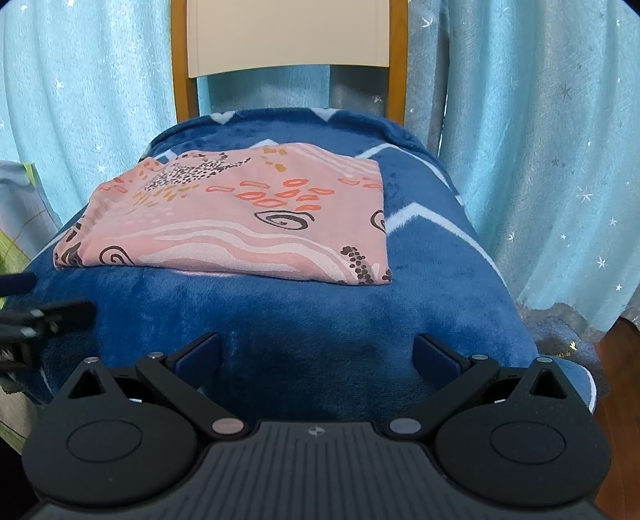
> If I'm looking through this camera, how far away is the point at (313, 47) (m)?
Depth: 0.34m.
> Work out whether the point at (498, 298) or the point at (478, 163) is the more distant one.
The point at (478, 163) is deeper.
> How much is the distance from the point at (433, 222) to the point at (478, 163) (m)?
The distance is about 0.29m.
> For this image, determine the depth of the point at (553, 180). In m, please.
The point at (553, 180) sits about 0.30m away.
> In this picture, how far from the camera is the point at (190, 328) (m)?
The depth is 0.15m.
> What depth does the camera see the point at (139, 96) at (m)?
0.38m from the camera.
> Is the point at (433, 222) at less than 0.1m from the camera? (Y/N)
N.
